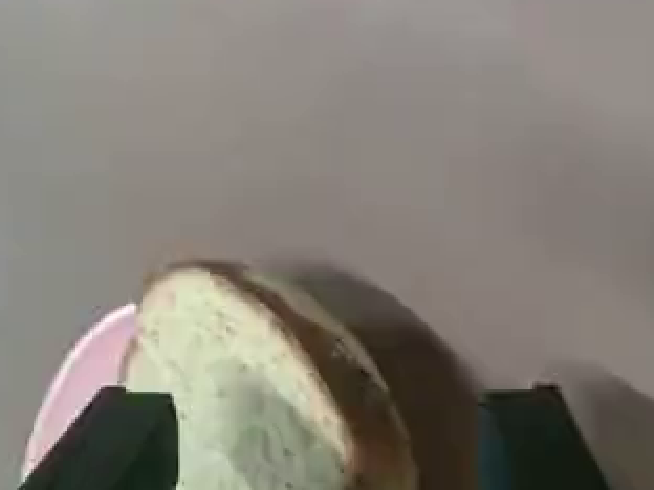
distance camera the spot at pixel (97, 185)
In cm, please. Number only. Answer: 34
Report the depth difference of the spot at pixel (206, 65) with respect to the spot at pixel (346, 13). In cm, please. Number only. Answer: 5
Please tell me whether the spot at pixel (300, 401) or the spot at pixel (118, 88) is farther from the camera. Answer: spot at pixel (118, 88)
